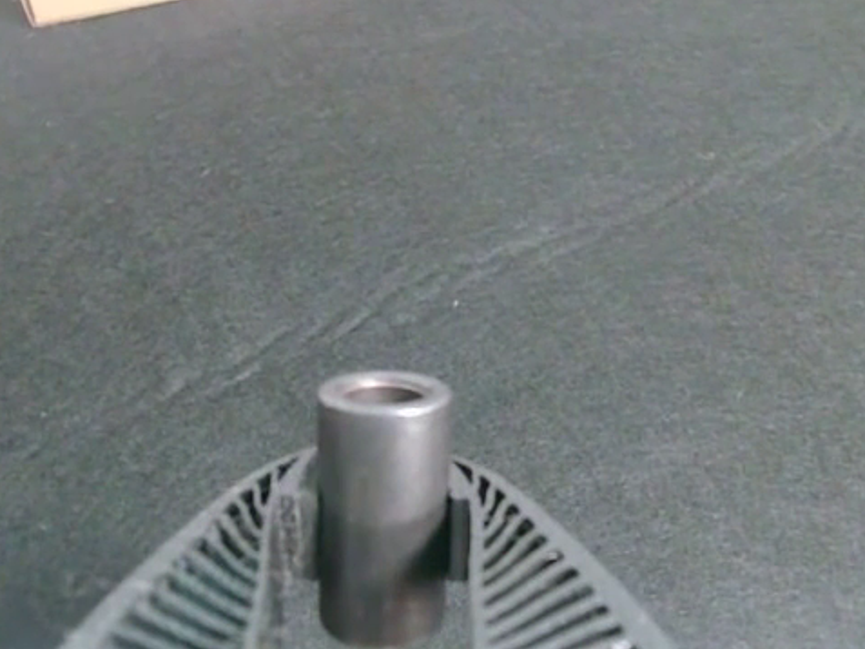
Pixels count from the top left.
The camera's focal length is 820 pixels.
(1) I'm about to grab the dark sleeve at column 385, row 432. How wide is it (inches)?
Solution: 0.8 in.
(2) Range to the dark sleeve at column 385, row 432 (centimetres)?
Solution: 11.4 cm.
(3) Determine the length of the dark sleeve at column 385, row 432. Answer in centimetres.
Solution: 4.1 cm.
